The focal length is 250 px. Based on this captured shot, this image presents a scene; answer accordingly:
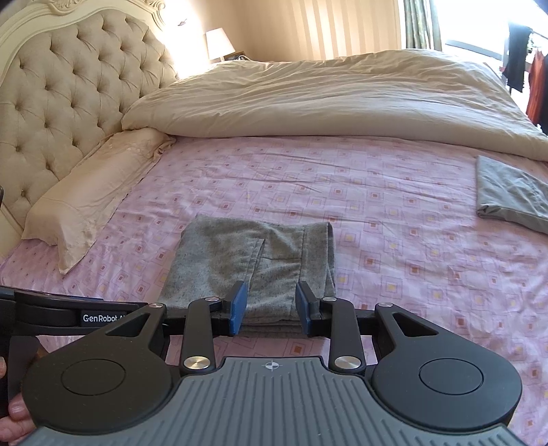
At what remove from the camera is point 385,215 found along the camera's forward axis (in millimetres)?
479

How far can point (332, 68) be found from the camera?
41.83 inches

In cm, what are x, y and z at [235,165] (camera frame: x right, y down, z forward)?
(-10.6, -18.6, 71.9)

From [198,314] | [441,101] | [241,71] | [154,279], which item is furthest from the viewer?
[241,71]

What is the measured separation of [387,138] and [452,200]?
309mm

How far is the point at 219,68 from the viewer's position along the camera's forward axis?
1220 millimetres

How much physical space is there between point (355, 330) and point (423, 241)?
0.434m

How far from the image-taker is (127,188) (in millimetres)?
772

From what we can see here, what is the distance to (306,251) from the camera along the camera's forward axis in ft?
1.316

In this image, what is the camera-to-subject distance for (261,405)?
0.044 meters

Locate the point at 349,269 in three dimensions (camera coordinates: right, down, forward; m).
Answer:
(0.133, 0.067, 0.415)

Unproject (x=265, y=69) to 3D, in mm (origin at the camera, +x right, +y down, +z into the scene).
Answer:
(-33, -872, 1196)

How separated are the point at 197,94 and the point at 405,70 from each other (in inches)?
38.28

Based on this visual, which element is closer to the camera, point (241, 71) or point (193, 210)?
point (193, 210)

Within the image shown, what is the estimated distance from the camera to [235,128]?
83.2cm

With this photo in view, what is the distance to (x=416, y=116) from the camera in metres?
0.633

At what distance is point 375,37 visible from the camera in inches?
60.73

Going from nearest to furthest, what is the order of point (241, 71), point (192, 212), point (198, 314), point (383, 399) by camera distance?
point (383, 399), point (198, 314), point (192, 212), point (241, 71)

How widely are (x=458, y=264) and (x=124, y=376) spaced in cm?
48.9

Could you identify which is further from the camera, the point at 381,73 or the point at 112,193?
the point at 381,73

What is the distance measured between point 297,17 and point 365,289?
2446 millimetres

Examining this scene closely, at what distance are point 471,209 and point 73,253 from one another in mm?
1028

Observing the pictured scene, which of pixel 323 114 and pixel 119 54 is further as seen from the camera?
pixel 119 54
